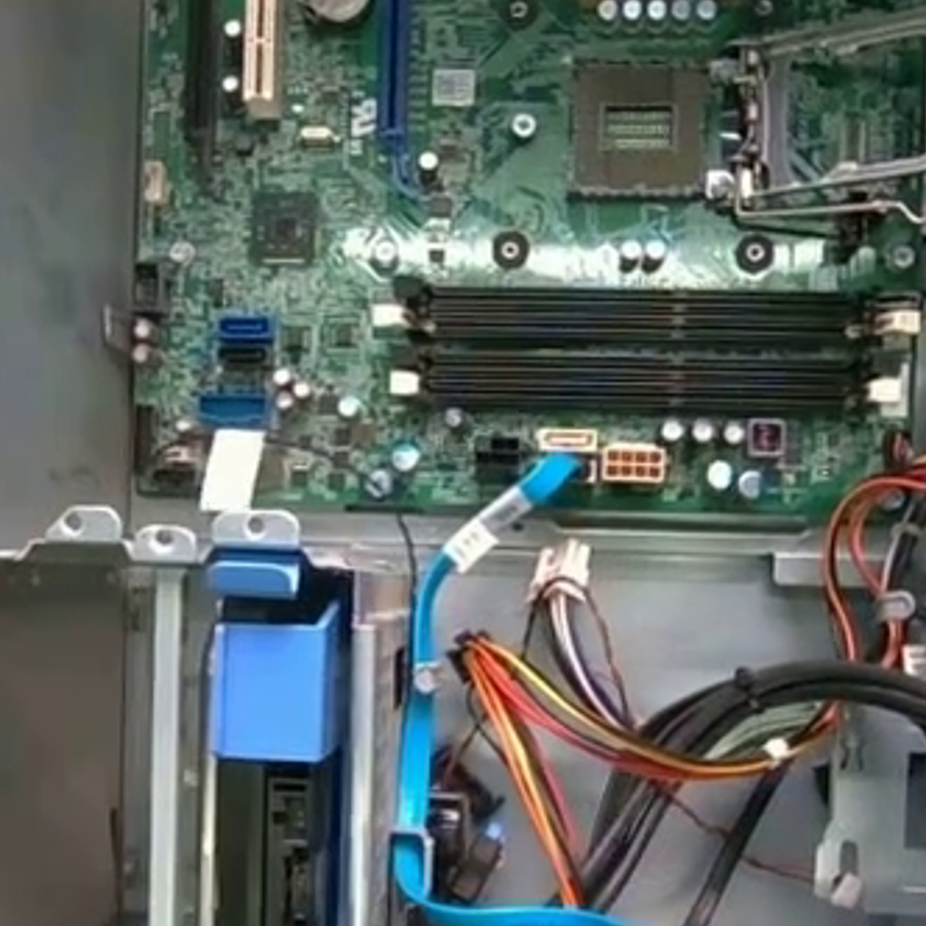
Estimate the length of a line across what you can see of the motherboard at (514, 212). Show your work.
Real size ≈ 24.6 cm
Edge pixels: (142, 200), (925, 226)
Size in pixels = √((925 − 142)² + (226 − 200)²) = 783 px
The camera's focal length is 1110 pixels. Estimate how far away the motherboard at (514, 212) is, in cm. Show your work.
Distance from the camera = focal length × real size ÷ size in pixels = 1110 × 24.6 ÷ 783 = 34.9 cm
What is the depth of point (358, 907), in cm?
22.4
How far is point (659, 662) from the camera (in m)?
0.36
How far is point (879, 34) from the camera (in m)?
0.32
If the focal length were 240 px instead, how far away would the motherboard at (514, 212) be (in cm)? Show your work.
Distance from the camera = focal length × real size ÷ size in pixels = 240 × 24.6 ÷ 783 = 7.5 cm
